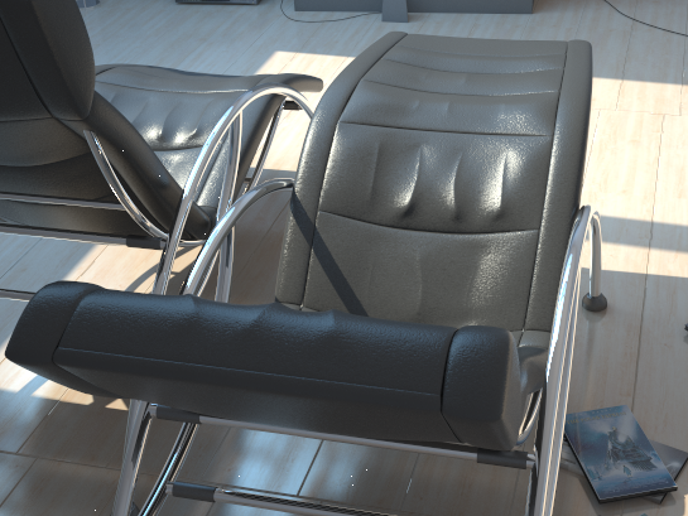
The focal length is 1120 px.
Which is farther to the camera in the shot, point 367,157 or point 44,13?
point 367,157

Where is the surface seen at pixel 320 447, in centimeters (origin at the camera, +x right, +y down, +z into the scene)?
(-6, 47, 282)

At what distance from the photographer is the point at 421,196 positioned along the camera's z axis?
2749mm

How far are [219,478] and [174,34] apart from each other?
3.29 meters

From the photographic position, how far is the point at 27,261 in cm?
371

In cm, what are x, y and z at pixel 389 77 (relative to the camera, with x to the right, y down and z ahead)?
(12, -49, 304)

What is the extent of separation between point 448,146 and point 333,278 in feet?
1.47

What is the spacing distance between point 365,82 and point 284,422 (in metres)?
1.46

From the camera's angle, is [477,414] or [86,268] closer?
[477,414]

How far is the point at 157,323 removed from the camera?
1638mm

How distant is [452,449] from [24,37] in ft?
3.65

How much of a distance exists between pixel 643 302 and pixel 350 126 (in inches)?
42.0

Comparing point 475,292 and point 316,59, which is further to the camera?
point 316,59

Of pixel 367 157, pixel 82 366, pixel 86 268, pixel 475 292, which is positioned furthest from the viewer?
pixel 86 268

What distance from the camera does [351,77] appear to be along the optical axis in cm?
302

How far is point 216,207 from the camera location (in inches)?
122

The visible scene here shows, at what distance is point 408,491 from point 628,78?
2.68 meters

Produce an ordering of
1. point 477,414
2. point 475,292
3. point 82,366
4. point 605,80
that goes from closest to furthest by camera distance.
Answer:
1. point 477,414
2. point 82,366
3. point 475,292
4. point 605,80

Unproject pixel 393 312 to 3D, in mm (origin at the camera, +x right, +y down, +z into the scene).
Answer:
(118, 130, 2674)

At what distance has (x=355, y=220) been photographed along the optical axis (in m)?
2.77

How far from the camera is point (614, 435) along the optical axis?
2.74 meters

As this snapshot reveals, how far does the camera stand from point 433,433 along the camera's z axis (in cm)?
165

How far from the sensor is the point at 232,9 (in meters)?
5.83
